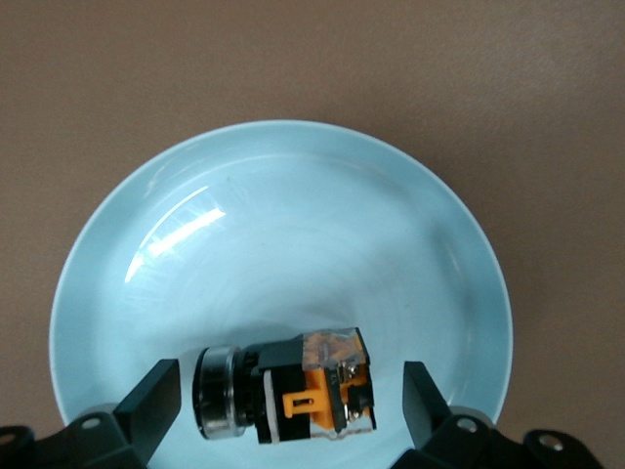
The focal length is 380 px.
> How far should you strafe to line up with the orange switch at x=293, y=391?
Right: 0.1 inches
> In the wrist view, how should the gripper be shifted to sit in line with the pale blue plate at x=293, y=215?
Right: 0.0 inches, up: 2.8 inches
